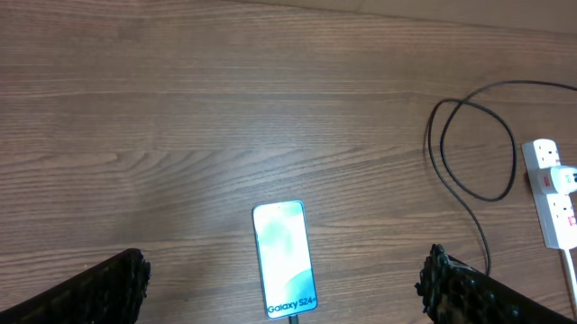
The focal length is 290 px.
Advance the TCP 500 mm along its approach direction: would it remain short of the phone at (287, 277)? Write 1 for yes and 0 for no.

0

To have my jaws aim straight at the phone at (287, 277), which way in my camera view: up or down? Reply in plain English.

To be aimed dead at the phone at (287, 277), I should move in my camera view down.

